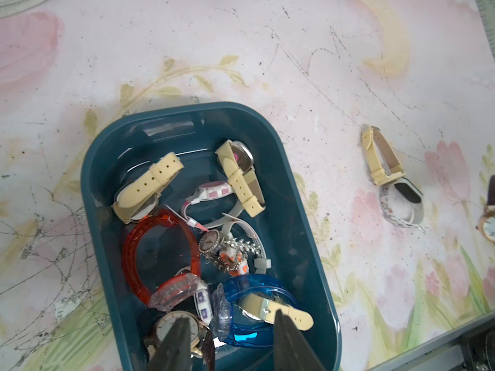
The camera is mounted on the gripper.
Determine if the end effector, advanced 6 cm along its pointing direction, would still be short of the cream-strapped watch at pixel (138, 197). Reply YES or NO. YES
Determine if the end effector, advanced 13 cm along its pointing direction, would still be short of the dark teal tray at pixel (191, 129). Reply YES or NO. YES
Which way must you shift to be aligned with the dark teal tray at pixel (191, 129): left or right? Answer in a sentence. To reach the dark teal tray at pixel (191, 129), the hand has to go left.
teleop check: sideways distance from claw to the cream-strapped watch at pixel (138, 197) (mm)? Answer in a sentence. The lateral shift required before the jaws line up with the cream-strapped watch at pixel (138, 197) is 72 mm left.
